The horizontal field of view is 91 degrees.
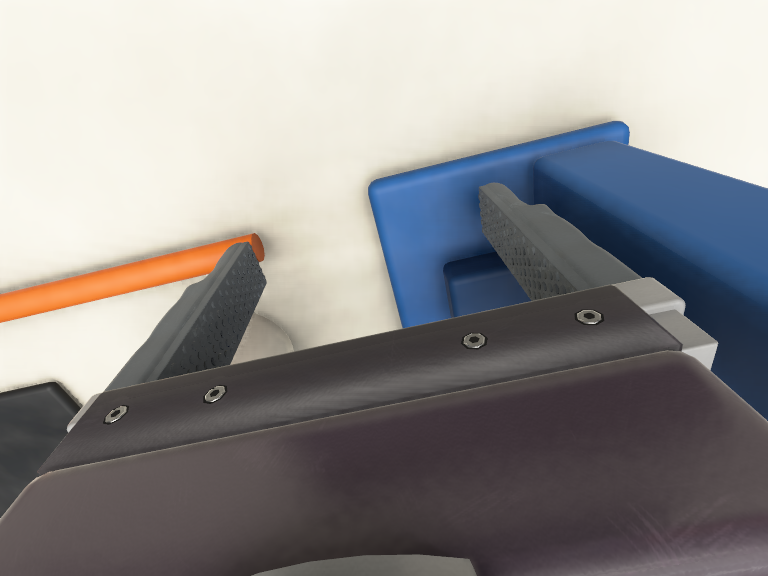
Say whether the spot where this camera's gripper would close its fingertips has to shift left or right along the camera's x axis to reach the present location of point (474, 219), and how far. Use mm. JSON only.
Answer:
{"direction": "right", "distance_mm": 55}

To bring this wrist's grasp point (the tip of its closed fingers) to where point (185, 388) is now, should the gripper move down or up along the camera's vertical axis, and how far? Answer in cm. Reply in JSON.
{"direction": "down", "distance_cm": 4.5}

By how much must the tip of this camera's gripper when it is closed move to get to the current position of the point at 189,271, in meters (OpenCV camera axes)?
(-0.096, 0.016, 0.018)

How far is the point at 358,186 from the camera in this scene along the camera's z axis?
19.9 cm

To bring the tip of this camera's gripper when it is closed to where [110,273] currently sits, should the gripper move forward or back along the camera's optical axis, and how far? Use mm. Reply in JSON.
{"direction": "forward", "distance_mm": 20}

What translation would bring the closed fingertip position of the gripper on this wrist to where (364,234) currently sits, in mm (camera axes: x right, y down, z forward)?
(-3, -5, 29)

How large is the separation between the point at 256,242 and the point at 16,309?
13.9cm

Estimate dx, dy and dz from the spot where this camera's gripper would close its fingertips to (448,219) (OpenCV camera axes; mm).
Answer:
(42, -11, 12)

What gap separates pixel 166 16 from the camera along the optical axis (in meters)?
0.158

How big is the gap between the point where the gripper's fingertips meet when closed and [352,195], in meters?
0.031

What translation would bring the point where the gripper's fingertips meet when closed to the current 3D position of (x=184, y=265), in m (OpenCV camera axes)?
(-0.097, 0.013, 0.016)

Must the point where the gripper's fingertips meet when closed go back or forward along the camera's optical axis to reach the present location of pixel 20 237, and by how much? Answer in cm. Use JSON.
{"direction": "forward", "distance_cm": 2.0}

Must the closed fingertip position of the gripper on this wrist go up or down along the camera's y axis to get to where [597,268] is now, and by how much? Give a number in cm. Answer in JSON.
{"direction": "down", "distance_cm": 2.0}

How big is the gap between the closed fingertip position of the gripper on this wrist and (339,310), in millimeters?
70

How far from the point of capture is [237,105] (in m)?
0.176

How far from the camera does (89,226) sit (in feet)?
0.664

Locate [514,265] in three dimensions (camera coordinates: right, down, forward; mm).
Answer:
(49, -9, 143)

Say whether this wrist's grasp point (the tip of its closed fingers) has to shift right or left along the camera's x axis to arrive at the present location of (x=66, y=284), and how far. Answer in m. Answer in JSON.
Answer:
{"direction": "left", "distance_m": 0.165}
